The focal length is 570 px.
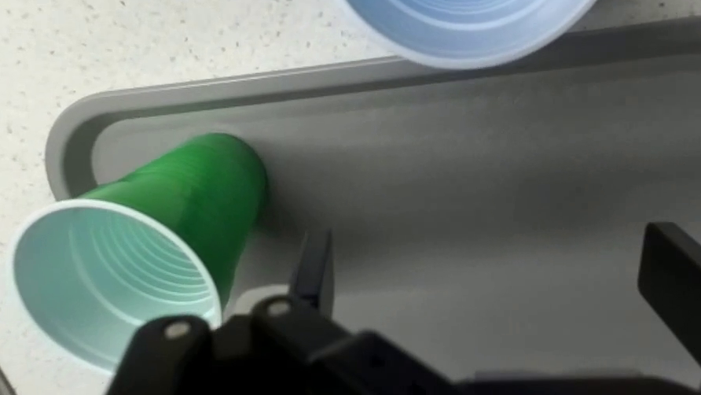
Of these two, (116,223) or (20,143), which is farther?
(20,143)

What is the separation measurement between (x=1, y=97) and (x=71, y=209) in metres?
0.15

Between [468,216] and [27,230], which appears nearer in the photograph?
[27,230]

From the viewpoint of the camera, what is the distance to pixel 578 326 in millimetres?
356

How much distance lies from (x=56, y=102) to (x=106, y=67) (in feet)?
0.14

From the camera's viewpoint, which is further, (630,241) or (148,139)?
(148,139)

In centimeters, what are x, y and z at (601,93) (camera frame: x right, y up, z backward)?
(12.9, 5.3, -28.7)

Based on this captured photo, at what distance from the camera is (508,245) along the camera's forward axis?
337mm

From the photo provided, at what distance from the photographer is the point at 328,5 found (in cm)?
29.3

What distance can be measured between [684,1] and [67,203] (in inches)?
11.23

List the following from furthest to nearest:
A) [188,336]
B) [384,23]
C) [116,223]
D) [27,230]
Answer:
[116,223]
[27,230]
[384,23]
[188,336]

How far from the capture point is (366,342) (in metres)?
0.10

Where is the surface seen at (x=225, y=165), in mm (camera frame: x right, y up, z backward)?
(-65, 17, -303)

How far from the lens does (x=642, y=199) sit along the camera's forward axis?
1.015 feet

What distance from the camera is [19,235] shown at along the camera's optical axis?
236 mm

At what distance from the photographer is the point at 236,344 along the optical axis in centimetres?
11.6

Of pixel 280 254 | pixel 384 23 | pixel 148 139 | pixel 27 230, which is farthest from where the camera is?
pixel 280 254

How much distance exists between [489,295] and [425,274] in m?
0.04

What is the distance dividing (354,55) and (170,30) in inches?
3.98

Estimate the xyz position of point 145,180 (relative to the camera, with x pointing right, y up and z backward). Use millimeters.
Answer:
(-90, 8, -259)

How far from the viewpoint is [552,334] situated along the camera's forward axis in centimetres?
36.2

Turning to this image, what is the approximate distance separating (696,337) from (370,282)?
0.25 metres

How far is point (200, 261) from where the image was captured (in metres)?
0.23
